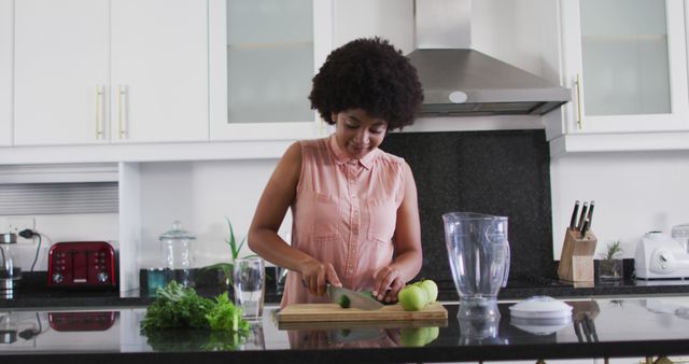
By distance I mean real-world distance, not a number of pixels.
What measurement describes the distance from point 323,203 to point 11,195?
2.12m

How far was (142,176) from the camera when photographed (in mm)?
3371

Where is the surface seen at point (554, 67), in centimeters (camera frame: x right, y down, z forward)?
(86, -47, 305)

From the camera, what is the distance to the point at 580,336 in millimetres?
1230

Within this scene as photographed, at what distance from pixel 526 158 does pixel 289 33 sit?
3.86ft

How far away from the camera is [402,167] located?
1.90 m

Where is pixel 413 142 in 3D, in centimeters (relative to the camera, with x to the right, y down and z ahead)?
(31, -17, 331)

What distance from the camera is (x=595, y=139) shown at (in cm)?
301

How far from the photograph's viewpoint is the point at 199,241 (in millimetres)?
3346

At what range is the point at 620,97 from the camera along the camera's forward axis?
9.96 ft

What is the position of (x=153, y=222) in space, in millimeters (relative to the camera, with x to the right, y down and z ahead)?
(-863, 182, 3359)

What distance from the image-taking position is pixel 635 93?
120 inches

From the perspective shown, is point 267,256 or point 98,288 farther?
point 98,288

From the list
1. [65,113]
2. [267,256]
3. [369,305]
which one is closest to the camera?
[369,305]

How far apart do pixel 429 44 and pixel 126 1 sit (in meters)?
1.26

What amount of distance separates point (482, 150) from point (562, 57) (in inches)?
21.1

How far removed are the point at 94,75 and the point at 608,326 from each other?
237 centimetres

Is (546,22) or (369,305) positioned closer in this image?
(369,305)

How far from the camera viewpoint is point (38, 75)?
3027 millimetres

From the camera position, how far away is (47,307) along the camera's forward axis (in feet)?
9.20

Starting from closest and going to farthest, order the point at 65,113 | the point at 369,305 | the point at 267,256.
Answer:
the point at 369,305 < the point at 267,256 < the point at 65,113

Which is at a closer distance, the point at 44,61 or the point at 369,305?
the point at 369,305

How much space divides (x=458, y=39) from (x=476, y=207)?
74 centimetres
